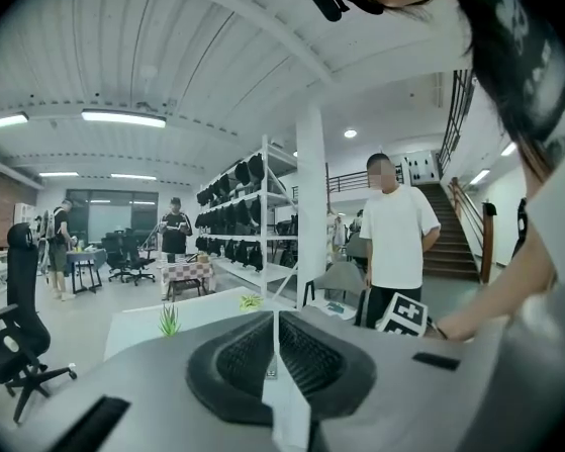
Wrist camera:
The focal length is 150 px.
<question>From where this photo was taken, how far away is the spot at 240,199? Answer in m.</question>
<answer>1.61 m</answer>
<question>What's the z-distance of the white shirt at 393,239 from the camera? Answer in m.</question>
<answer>0.79 m</answer>
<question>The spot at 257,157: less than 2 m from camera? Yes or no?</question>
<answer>yes</answer>
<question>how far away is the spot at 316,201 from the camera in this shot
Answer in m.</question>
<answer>1.56 m</answer>
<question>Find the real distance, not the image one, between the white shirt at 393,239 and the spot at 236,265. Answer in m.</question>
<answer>1.75 m</answer>
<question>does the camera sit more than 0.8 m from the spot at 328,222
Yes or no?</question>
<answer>yes</answer>
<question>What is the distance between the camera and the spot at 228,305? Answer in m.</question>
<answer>0.57 m</answer>
